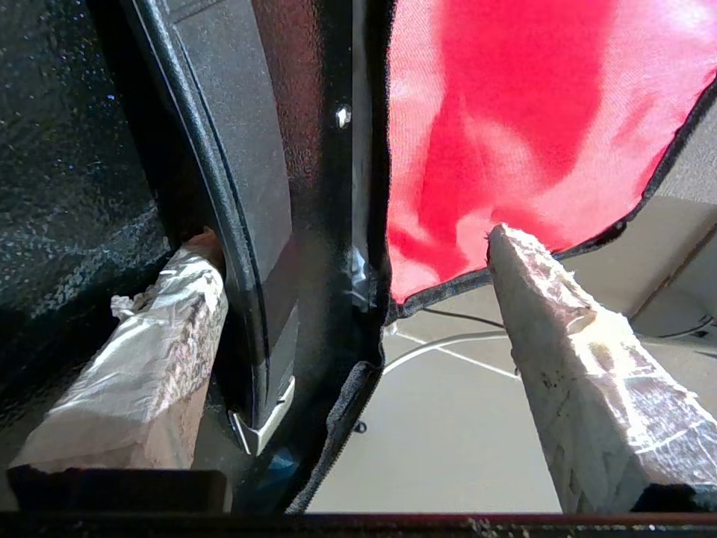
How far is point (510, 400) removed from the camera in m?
0.646

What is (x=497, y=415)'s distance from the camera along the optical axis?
64.2 centimetres

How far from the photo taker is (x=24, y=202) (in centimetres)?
9.2

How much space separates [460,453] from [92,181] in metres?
0.610

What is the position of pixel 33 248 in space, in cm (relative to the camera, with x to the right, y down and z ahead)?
(-6.9, -0.4, 9.6)

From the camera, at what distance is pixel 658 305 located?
1.479 feet

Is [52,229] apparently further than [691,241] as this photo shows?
No

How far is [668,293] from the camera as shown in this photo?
433mm

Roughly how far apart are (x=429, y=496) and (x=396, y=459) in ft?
0.192

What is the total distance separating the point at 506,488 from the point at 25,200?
62.4 centimetres

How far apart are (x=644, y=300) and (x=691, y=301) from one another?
0.038 meters

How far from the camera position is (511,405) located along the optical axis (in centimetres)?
64.5

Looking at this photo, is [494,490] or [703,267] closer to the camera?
[703,267]

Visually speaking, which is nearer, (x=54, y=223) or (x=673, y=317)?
(x=54, y=223)

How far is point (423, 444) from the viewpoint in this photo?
63.8 cm

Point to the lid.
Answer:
(505, 112)

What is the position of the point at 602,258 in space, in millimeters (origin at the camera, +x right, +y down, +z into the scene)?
(215, -9, 447)

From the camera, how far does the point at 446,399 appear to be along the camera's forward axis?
66.4cm
